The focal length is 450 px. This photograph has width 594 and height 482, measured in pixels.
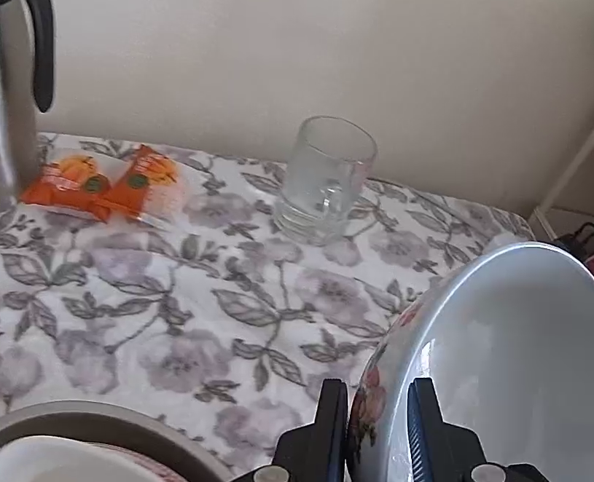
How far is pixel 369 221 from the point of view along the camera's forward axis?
530 millimetres

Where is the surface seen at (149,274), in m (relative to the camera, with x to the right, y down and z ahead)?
(-0.135, 0.028, 0.392)

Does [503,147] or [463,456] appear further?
[503,147]

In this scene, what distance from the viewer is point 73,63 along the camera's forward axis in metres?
0.47

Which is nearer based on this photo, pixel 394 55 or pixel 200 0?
pixel 200 0

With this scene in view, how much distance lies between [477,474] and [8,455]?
0.18 m

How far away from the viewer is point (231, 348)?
368 mm

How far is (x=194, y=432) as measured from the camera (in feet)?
1.01

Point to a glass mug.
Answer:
[323,191]

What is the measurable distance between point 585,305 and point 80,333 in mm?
357

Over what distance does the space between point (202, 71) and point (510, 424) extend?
0.49 metres

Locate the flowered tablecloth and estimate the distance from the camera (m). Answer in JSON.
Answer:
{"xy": [119, 300], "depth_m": 0.371}

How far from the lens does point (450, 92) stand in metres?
0.54

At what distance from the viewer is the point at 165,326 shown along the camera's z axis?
1.204 ft

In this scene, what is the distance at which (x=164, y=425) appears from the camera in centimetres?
25.4

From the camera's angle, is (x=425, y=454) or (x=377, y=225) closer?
(x=425, y=454)

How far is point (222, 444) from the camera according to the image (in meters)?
0.31

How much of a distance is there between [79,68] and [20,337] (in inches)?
12.95

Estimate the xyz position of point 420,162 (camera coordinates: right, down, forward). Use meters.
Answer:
(0.175, -0.115, 0.617)
